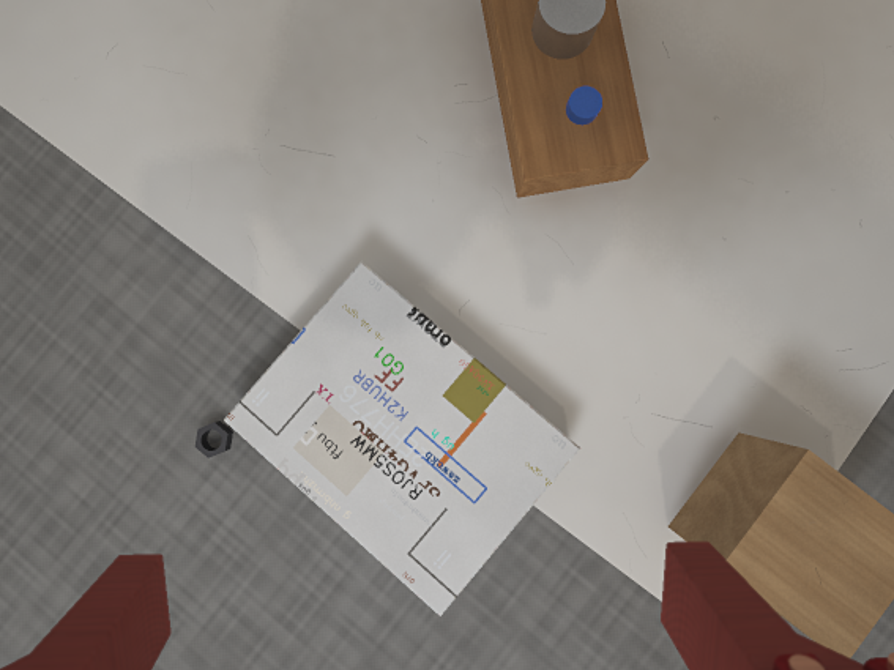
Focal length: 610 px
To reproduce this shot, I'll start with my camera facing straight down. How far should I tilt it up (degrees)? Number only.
3
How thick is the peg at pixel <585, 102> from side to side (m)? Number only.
0.013
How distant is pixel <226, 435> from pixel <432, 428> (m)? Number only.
0.088
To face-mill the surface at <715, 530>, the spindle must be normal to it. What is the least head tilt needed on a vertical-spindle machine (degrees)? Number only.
90
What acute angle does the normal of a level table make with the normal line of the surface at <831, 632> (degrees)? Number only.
0
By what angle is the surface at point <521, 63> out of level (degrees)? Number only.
0
